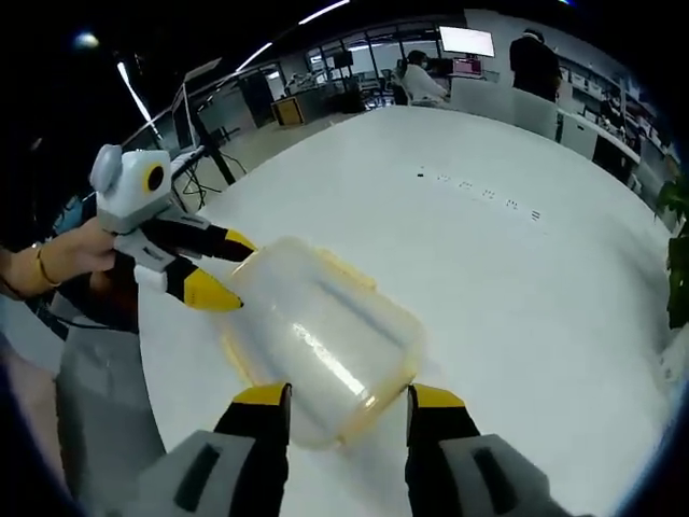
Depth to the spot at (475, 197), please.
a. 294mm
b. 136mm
a.

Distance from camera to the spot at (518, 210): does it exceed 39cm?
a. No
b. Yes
a.

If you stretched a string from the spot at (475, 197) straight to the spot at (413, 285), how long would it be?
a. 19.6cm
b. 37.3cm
a.

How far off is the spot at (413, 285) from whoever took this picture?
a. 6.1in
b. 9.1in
b.

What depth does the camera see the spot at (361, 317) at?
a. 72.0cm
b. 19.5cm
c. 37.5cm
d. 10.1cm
b.

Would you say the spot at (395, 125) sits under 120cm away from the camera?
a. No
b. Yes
b.

